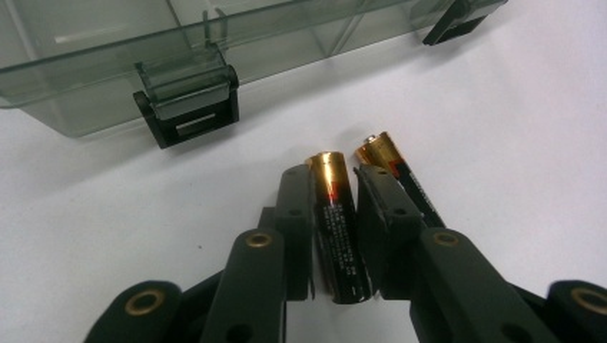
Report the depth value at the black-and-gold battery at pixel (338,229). ~0.091 m.
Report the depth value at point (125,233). ~0.095 m.
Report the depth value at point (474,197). ~0.134 m.
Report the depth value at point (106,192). ~0.096 m.
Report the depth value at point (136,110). ~0.094 m.
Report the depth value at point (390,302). ~0.114 m.
